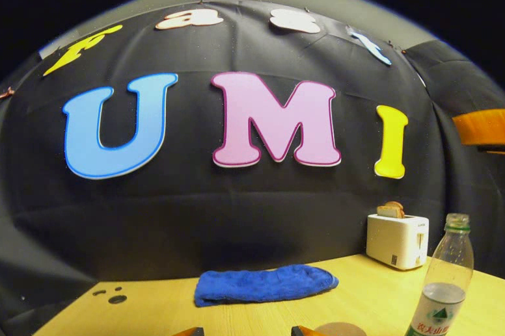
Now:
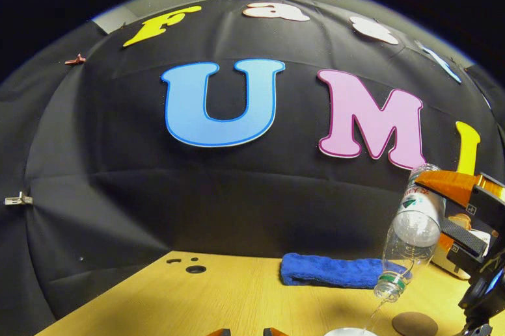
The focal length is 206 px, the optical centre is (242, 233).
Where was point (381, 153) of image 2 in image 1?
[284, 154]
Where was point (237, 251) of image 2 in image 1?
[156, 276]
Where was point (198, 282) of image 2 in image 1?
[118, 312]
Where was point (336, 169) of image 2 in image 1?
[236, 180]
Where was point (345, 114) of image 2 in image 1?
[240, 119]
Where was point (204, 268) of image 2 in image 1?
[125, 297]
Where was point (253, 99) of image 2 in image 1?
[143, 120]
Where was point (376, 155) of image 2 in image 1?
[279, 157]
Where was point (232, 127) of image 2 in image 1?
[124, 153]
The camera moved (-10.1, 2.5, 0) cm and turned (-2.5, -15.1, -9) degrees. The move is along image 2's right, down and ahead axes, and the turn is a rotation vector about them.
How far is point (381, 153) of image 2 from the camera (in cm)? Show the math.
Match in image 1: (284, 154)
Lens distortion: too large to triangulate
Estimated depth ~ 39.5 cm
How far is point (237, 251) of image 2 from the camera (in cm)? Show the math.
Match in image 1: (156, 276)
Lens distortion: too large to triangulate
Estimated depth ~ 60.3 cm
